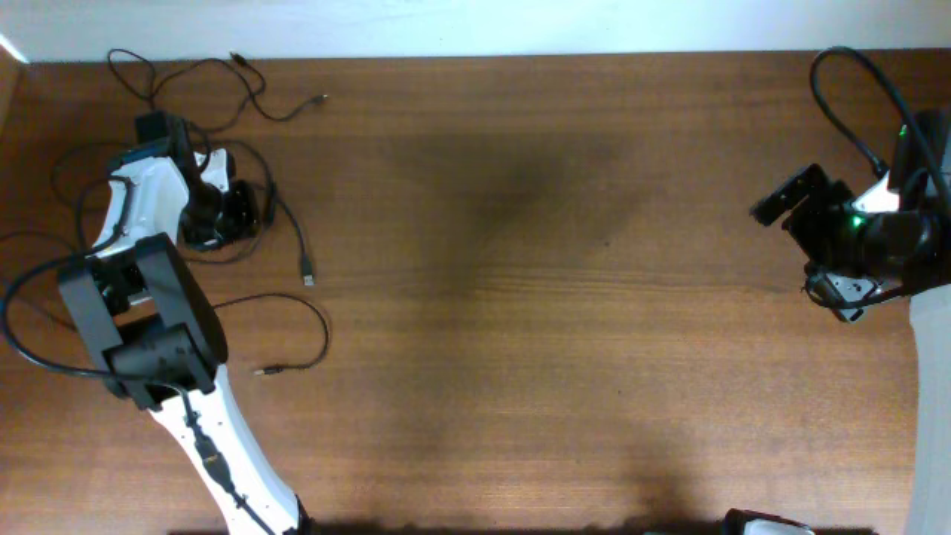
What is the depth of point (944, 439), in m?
0.410
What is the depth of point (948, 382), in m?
0.415
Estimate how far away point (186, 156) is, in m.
0.746
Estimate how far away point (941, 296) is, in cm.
42.6
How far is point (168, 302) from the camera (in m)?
0.560
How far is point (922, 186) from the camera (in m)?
0.498
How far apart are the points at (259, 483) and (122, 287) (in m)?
0.223
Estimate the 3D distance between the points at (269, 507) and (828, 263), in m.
0.564
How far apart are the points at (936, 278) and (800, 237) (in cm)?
16.8
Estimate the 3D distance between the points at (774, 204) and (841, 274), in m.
0.083
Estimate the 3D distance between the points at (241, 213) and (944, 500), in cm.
79.5
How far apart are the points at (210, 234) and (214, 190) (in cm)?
7.0
